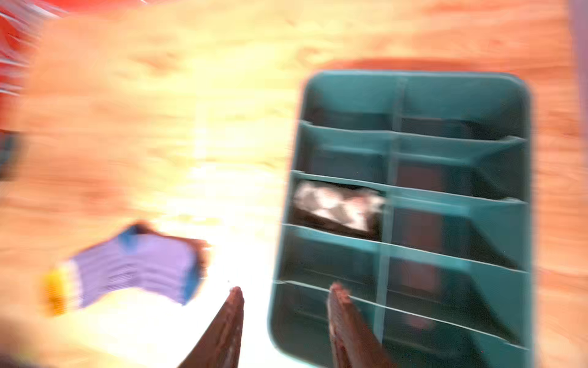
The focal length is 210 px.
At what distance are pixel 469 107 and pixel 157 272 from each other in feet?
1.666

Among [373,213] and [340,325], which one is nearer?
[340,325]

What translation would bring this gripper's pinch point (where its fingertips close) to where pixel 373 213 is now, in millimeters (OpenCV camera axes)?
(107, -9, 161)

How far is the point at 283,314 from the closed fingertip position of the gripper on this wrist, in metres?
0.211

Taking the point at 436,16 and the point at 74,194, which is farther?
the point at 74,194

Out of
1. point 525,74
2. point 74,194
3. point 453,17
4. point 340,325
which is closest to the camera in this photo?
point 340,325

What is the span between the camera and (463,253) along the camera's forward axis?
263 millimetres

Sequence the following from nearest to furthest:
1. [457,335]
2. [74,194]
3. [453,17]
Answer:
[457,335], [453,17], [74,194]

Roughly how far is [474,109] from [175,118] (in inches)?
18.86

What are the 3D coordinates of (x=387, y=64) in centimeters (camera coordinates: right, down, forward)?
(15.9, -17.0, 32.8)

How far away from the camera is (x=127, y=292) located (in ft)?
1.172

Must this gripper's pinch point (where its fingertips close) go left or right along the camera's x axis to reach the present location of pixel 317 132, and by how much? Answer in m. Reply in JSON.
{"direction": "right", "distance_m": 0.041}

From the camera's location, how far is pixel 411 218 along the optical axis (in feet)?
0.925

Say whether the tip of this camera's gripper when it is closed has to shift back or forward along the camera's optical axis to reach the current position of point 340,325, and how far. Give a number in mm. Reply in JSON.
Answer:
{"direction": "back", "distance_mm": 17}

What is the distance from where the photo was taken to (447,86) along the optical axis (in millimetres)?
238

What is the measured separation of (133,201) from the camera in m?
0.388

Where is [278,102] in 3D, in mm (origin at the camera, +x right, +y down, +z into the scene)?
(-16, -123, 359)

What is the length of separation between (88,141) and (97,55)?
203mm

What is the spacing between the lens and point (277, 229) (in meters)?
0.320

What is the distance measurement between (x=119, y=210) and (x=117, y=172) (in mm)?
74

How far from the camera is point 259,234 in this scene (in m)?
0.325

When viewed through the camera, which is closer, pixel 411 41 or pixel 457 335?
pixel 457 335

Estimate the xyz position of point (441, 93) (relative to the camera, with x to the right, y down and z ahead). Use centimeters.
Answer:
(18.7, -9.7, 25.1)

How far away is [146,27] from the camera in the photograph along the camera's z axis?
1.521 feet

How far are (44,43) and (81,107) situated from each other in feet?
0.852

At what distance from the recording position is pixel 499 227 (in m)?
0.217

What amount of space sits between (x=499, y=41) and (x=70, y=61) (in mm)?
867
